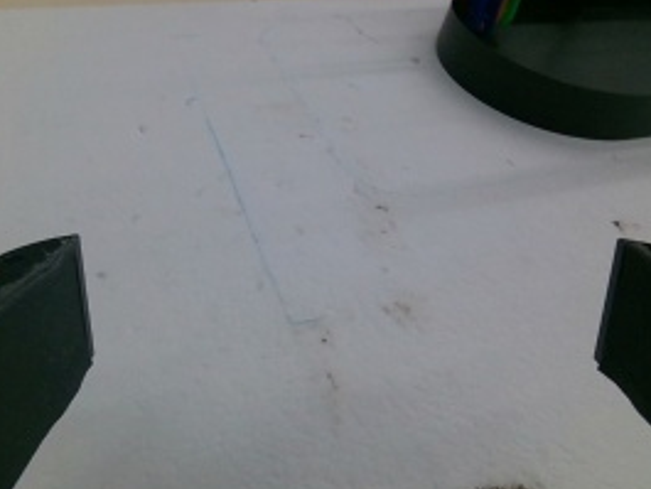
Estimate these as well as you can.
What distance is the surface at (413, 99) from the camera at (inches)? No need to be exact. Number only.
12

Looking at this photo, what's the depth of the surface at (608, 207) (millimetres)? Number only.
268

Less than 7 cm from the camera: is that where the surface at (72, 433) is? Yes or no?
no

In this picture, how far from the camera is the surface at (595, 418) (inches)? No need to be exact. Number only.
7

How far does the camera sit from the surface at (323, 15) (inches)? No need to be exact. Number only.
14

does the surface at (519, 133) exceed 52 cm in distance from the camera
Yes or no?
no

